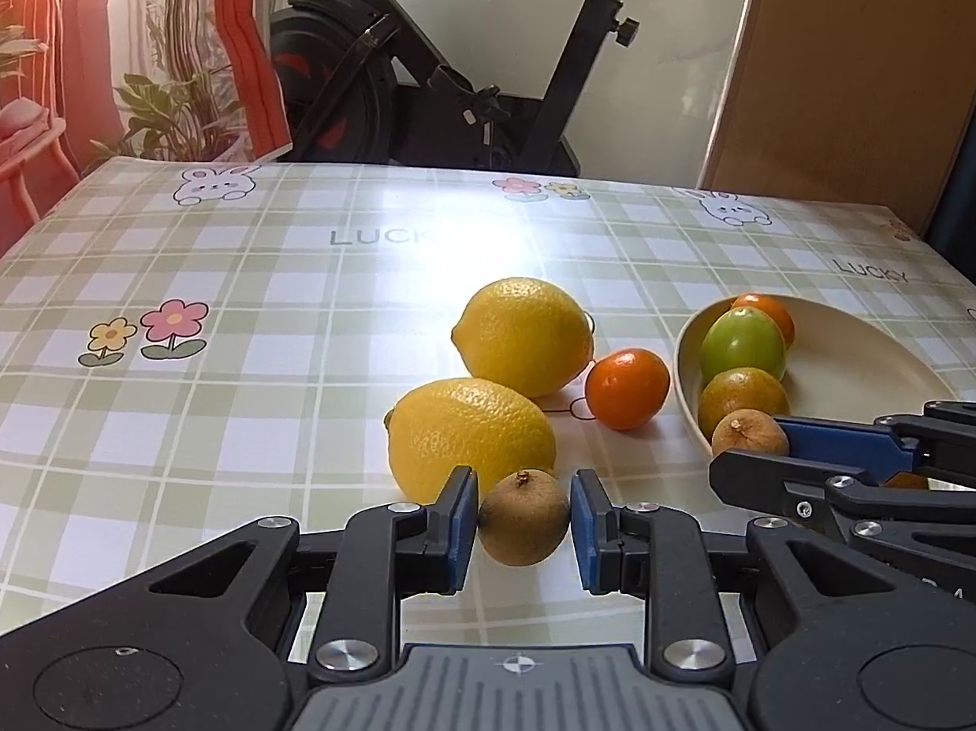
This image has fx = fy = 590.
depth of the green apple at x=744, y=338 ... 274 mm.
the small orange at x=626, y=387 aperture needed ... 40 mm.
the lemon at x=521, y=334 vs the small brown fruit at x=525, y=512 closest ... The small brown fruit.
